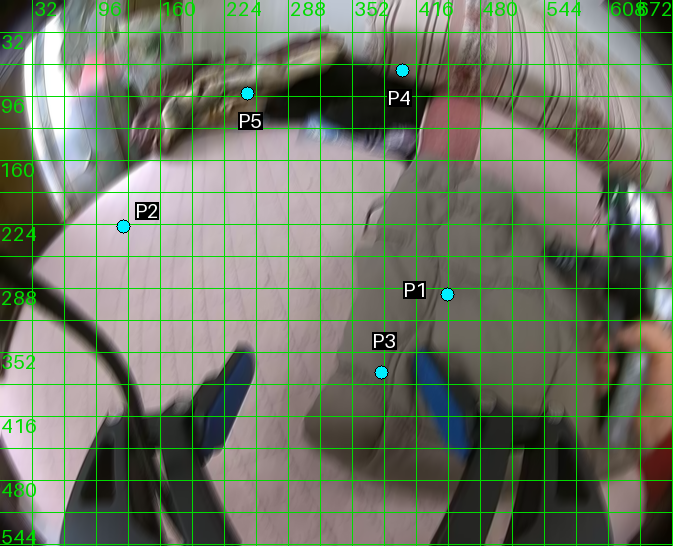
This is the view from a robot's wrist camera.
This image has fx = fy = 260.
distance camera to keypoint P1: 15.8 cm
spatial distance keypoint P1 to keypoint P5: 56.6 cm
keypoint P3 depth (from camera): 12.2 cm
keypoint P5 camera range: 43.0 cm
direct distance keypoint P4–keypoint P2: 59.4 cm
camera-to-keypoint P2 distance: 27.4 cm
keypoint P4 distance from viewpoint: 40.0 cm
